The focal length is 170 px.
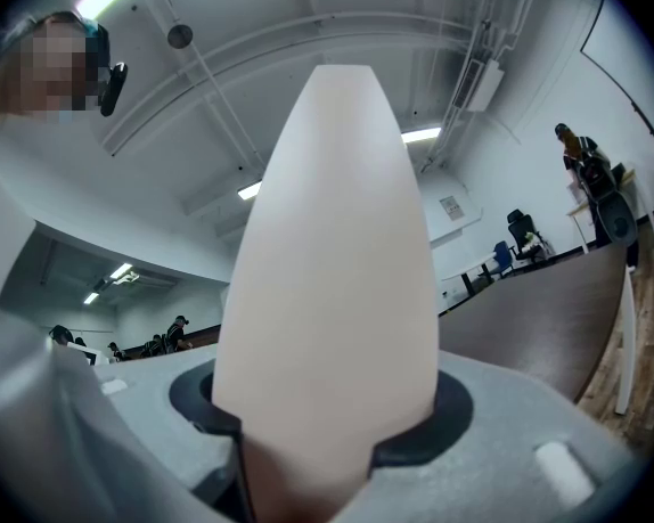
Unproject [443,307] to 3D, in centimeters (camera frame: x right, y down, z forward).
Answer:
(236.4, 93.8, 310.6)

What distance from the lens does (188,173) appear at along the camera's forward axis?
80.79 inches

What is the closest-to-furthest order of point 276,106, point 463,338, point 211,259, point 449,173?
point 463,338 < point 276,106 < point 211,259 < point 449,173

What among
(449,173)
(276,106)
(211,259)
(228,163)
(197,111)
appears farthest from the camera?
(449,173)

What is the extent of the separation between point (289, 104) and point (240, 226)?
8.064ft

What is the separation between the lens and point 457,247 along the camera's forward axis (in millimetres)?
3281

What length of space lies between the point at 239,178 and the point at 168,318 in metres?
4.278

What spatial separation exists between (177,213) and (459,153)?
5949 millimetres

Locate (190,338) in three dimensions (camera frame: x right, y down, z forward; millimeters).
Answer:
(-3323, 1975, 3358)

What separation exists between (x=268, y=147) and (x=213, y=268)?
239.8 centimetres

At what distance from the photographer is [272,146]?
2.296m

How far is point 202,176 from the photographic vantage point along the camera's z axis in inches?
87.08

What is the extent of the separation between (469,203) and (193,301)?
722.0 cm

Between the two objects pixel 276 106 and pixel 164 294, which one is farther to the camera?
pixel 164 294

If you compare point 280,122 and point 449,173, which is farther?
point 449,173

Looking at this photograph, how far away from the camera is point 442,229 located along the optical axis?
335.3 cm

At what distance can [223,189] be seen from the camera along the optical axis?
2.508 meters

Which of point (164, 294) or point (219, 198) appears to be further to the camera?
point (164, 294)

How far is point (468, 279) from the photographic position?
2412mm

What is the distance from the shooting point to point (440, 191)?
138.60 inches

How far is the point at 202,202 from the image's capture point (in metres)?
2.487

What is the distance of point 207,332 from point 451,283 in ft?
17.975

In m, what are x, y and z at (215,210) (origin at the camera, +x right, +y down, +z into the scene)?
(-2.177, -0.995, 2.901)
